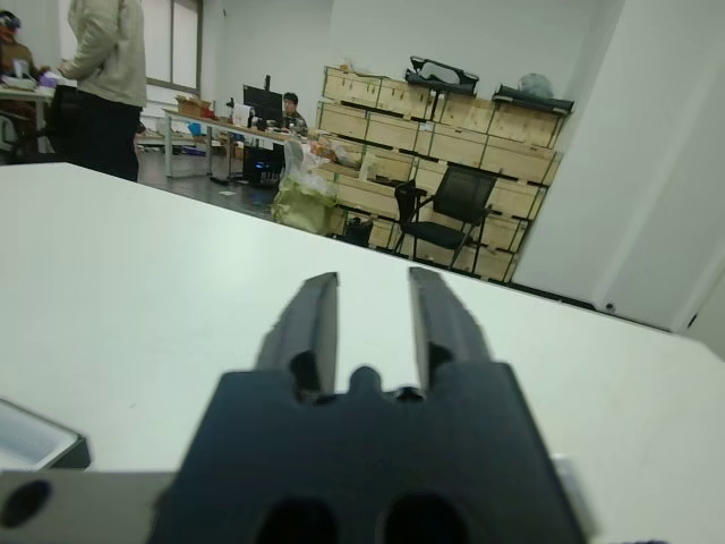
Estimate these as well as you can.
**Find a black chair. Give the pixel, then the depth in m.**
x=436, y=222, 2.84 metres

